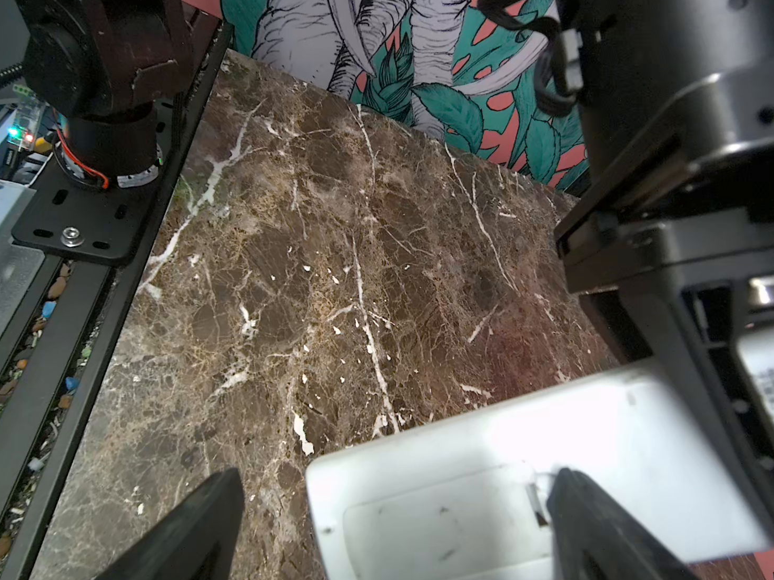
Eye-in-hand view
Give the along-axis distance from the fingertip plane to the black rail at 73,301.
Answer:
About 166 mm.
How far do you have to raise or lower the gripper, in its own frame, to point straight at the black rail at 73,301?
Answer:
Down: 35 mm.
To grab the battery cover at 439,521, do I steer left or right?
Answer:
Right.
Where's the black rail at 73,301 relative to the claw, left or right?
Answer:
Left.
